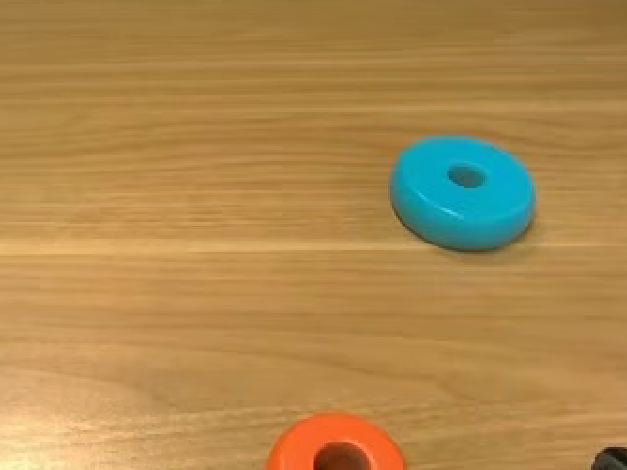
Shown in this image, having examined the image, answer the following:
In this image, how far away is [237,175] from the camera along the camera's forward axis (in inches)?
13.75

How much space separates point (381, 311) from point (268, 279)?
47 millimetres

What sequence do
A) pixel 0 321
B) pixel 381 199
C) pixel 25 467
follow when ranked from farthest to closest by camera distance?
pixel 381 199 → pixel 0 321 → pixel 25 467

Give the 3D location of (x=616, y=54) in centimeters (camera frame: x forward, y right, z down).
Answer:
(47.7, 18.4, -11.1)

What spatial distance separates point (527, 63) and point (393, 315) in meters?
0.232

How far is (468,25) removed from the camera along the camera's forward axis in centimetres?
48.9

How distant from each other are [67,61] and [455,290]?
25.5cm

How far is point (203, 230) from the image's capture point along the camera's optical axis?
318mm

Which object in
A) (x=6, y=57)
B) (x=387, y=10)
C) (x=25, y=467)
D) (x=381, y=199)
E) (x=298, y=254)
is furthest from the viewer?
(x=387, y=10)

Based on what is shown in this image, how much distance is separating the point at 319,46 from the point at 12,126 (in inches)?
7.41

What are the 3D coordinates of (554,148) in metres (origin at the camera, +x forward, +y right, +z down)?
(0.390, 0.120, -0.043)

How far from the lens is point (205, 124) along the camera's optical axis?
0.379m

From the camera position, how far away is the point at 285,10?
486 millimetres

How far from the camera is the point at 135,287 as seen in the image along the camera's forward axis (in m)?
0.288

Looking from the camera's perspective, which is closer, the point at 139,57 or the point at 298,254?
the point at 298,254

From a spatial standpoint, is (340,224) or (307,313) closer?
(307,313)

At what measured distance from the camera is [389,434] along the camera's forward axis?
0.822 feet

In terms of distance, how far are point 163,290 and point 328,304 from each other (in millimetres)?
65

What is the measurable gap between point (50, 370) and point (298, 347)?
0.090 meters

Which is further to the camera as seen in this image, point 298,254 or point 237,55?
point 237,55

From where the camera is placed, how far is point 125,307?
0.918 feet

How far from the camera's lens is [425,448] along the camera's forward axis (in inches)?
9.78

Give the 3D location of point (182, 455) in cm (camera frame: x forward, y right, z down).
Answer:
(23.5, -4.2, 7.1)
